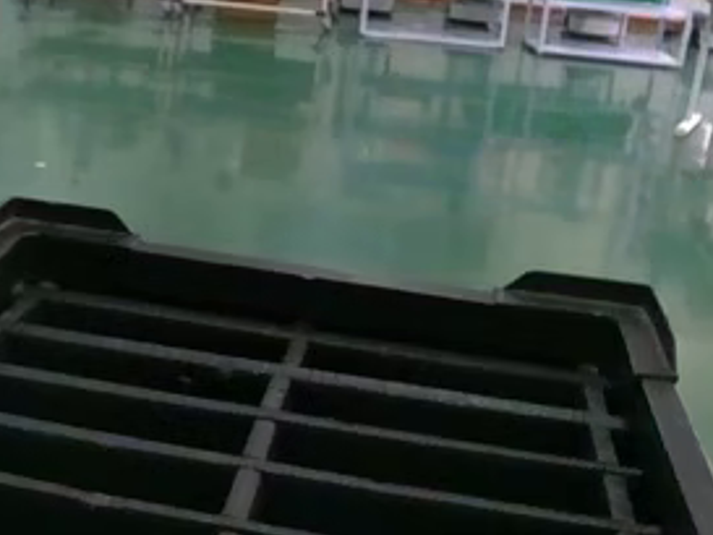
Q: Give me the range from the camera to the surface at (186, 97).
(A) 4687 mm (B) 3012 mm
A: A
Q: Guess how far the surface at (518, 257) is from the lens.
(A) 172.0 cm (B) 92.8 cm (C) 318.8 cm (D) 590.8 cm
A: C
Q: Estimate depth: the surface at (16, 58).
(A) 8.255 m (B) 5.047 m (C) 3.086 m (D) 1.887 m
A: B
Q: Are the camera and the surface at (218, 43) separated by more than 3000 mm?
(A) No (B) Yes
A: B
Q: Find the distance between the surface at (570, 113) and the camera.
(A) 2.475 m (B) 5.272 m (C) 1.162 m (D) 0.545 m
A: B
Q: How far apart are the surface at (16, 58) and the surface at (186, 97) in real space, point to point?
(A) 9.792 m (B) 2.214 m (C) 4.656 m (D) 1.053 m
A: D
